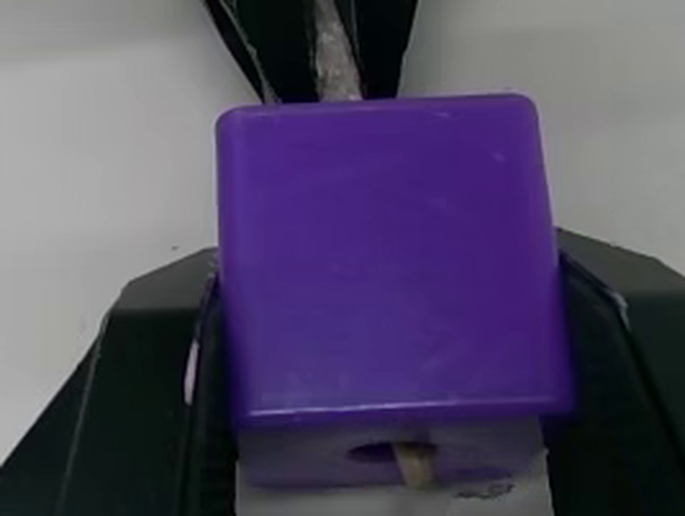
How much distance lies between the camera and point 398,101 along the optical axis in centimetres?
8.9

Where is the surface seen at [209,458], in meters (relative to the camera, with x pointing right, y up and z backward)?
(-0.009, -0.014, -0.069)

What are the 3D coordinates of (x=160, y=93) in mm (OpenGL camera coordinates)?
(-23, 20, -122)

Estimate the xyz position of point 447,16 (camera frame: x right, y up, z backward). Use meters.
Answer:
(0.013, 0.031, -0.127)

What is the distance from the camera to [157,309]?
77 mm

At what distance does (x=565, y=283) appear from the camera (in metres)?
0.08

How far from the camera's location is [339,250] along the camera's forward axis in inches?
3.28

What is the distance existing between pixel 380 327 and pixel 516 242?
14mm

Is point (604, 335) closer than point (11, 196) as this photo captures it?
Yes

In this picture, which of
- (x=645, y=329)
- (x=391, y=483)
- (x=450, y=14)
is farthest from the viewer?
(x=450, y=14)

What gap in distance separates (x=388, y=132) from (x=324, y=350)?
0.80 inches

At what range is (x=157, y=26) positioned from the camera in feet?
0.41

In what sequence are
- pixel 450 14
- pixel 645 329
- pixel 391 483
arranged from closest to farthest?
pixel 645 329, pixel 391 483, pixel 450 14

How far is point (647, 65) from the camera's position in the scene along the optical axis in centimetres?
12.6

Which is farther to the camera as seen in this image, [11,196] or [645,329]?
[11,196]

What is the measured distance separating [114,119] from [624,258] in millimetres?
64

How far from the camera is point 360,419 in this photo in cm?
7.9

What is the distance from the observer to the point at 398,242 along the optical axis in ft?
0.28

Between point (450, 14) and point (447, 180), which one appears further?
point (450, 14)

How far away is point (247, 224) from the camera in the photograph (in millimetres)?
84

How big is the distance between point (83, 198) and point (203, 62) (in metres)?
0.02
